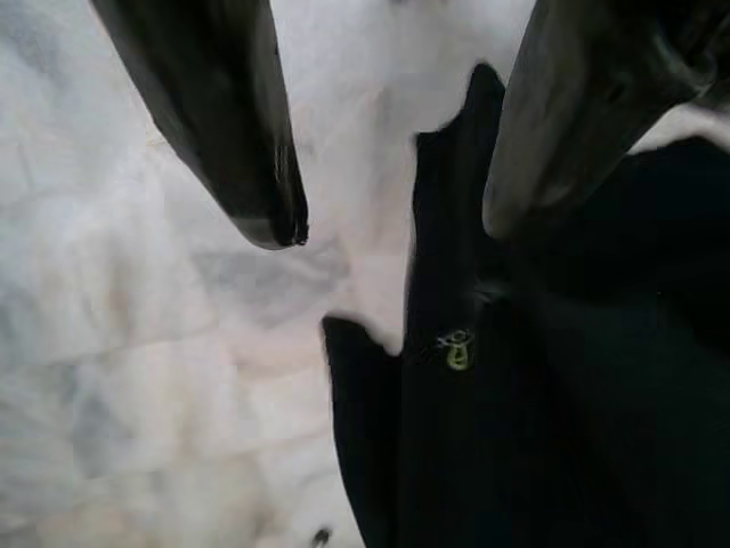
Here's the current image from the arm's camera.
Question: the spot at <216, 308> vs the spot at <193, 38>, which is further away
A. the spot at <216, 308>
B. the spot at <193, 38>
Answer: A

Question: Along the viewing direction, how far away is the spot at <104, 531>?
A. 1803 mm
B. 926 mm
Answer: B

Question: How far into the scene is the spot at <73, 246>, counting from the camera?
A. 513 mm
B. 753 mm
Answer: B

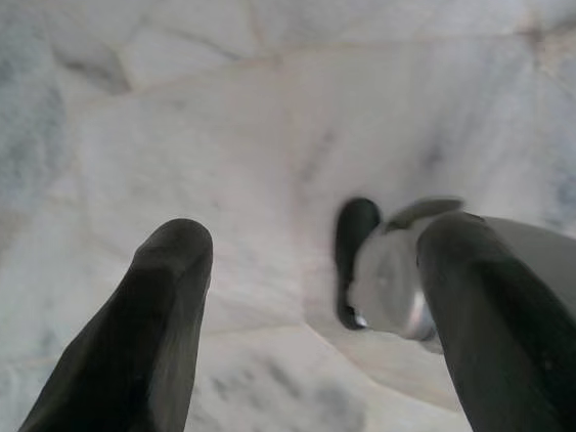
Question: Along the viewing direction, how far away is the spot at <378, 196>?
A. 605 mm
B. 872 mm
Answer: A

Question: How far into the scene is the spot at <469, 94>, counting from the camera?
A. 1088 mm
B. 590 mm
Answer: B

